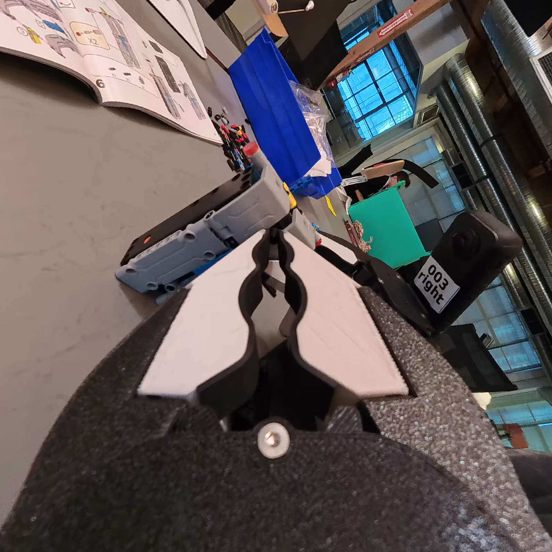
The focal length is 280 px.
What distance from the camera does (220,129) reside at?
0.397m

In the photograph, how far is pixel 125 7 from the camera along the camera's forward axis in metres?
0.295

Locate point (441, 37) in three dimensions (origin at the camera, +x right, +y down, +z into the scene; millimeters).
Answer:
(2756, -4028, 4394)

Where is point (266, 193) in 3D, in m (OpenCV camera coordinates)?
(-0.005, -0.043, 0.140)

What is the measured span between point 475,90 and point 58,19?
6.433 metres

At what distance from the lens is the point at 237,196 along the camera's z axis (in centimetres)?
14.7

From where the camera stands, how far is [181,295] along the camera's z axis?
0.301 ft

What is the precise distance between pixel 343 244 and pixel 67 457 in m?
0.217

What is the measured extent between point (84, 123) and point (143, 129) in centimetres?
6.2

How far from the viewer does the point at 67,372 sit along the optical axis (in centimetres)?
13.6

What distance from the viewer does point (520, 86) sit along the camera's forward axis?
2822mm

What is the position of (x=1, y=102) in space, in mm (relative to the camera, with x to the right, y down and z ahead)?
(-154, -98, 150)

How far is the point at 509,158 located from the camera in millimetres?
4535

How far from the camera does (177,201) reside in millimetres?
253

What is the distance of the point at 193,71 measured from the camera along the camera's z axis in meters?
0.392

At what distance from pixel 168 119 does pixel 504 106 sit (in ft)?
19.785

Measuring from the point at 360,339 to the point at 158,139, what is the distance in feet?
0.904

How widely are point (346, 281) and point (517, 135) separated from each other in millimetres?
6153
